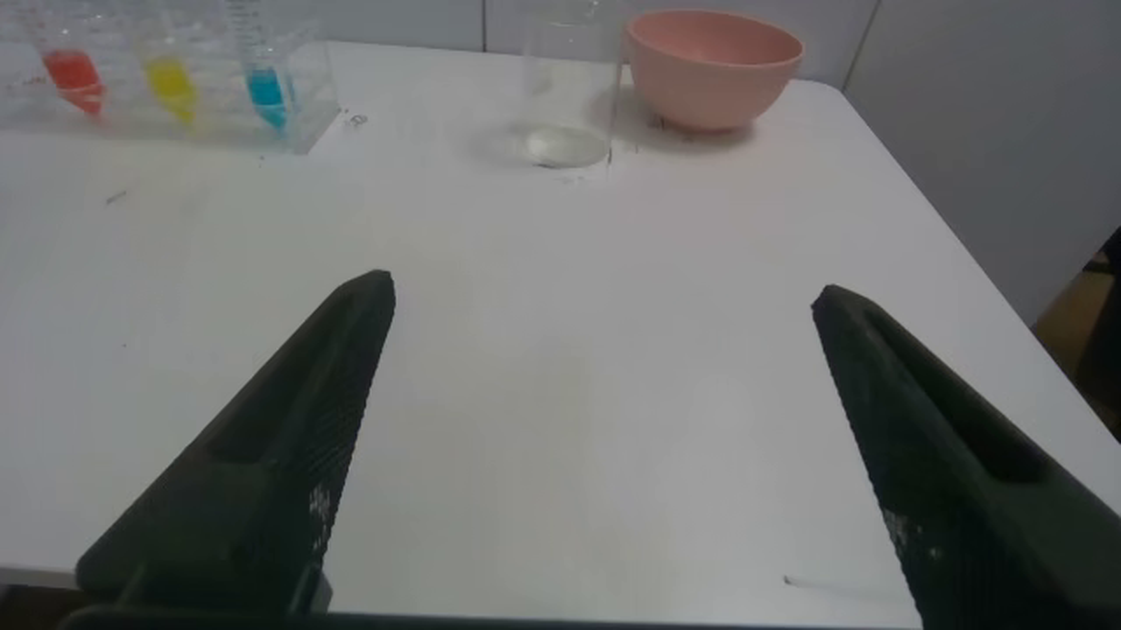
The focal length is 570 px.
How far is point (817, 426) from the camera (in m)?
0.273
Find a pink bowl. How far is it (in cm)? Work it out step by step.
Position in the image: (710, 69)
Endpoints: (633, 70), (796, 70)
Size in the image = 796 - 633 = 163 px
Actual size ~ 12.7 cm
Depth = focal length * actual size / size in the image = 570 * 12.7 / 163 = 44.4 cm
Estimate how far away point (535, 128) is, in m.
0.436
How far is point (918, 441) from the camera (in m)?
0.086
